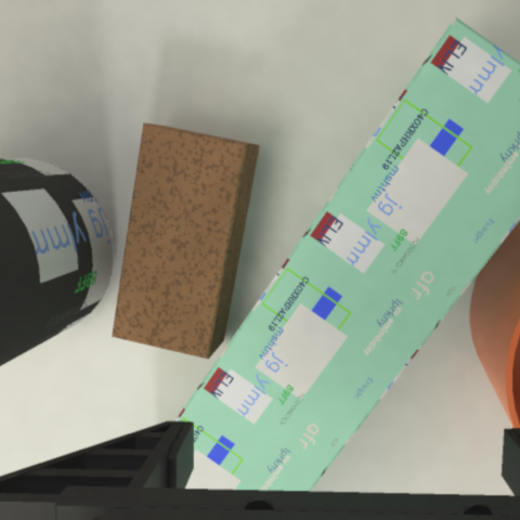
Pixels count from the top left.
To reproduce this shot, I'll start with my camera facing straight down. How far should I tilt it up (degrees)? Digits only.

14

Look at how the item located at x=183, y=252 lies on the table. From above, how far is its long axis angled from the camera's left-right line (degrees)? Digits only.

79

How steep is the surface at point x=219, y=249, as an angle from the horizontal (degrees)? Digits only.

1

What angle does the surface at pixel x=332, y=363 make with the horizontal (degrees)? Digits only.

0

